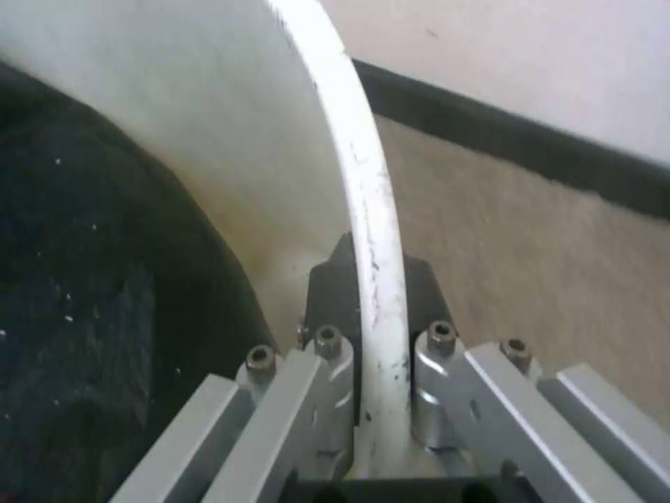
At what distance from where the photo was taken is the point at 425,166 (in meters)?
0.388

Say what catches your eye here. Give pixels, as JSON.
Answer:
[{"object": "dark trash bag", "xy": [83, 279]}]

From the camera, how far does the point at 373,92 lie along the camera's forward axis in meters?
0.403

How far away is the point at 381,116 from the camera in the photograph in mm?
408
